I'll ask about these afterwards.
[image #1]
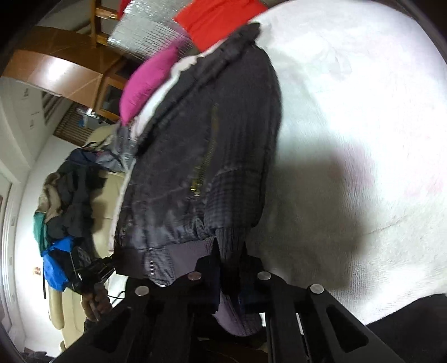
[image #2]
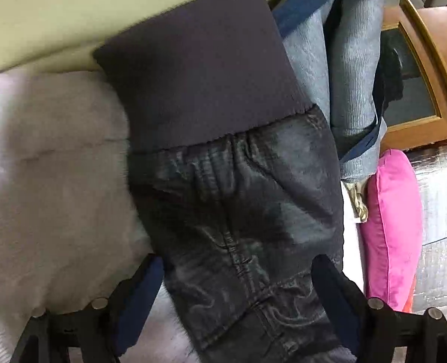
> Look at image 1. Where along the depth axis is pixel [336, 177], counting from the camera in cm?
Close to 10.7 centimetres.
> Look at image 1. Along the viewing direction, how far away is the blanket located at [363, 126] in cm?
It's roughly 9.4 centimetres from the lens.
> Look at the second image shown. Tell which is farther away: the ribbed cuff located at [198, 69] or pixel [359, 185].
The more distant is pixel [359, 185].
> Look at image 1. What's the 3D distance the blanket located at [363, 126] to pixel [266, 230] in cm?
Estimated: 11.9 centimetres.
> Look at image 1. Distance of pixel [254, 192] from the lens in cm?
Roughly 11.9 centimetres from the viewpoint.
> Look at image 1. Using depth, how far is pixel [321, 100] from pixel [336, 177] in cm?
Best guess: 8.0 centimetres.
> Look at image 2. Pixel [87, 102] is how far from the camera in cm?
That's 10.2 centimetres.
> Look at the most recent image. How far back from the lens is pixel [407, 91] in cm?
Roughly 44.0 centimetres from the viewpoint.
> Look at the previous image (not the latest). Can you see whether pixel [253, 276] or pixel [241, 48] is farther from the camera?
That's pixel [241, 48].
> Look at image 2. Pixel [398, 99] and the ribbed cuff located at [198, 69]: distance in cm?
roughly 61.9 centimetres
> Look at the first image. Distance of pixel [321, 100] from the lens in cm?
That's 12.6 centimetres.
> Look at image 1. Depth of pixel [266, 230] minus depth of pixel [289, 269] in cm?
Around 2.3 centimetres deeper.
